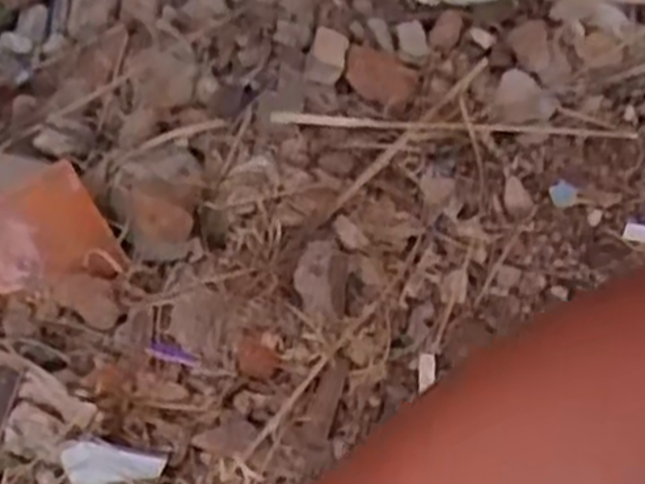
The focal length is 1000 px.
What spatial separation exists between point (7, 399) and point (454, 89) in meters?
0.605

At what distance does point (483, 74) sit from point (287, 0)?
301mm

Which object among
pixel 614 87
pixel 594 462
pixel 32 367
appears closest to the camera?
pixel 594 462

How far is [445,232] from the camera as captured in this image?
3.450 feet

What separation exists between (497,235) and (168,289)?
0.345m

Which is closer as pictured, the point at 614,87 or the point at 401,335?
the point at 401,335

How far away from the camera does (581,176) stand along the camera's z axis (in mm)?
1091

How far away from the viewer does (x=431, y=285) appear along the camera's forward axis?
1014mm

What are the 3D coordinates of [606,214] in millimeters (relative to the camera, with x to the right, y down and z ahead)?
(302, -30, 1041)

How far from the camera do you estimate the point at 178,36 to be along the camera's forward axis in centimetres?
132.9

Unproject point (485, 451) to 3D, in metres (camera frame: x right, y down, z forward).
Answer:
(0.054, 0.069, 0.324)

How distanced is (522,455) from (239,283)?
713 millimetres

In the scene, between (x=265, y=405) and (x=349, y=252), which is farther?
(x=349, y=252)

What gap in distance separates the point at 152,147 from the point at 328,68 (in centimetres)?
22.6

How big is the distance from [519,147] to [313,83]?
0.811ft

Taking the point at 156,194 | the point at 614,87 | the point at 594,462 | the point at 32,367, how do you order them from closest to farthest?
the point at 594,462 < the point at 32,367 < the point at 156,194 < the point at 614,87

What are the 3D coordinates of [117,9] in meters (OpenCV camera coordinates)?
(-0.275, -0.314, 1.412)

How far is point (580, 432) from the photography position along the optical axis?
31.4 cm

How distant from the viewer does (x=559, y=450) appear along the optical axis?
0.317 m

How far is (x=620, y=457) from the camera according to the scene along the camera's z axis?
31.4cm

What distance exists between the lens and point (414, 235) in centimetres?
105.4

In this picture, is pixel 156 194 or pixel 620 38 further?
pixel 620 38

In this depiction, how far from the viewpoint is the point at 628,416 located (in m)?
0.309
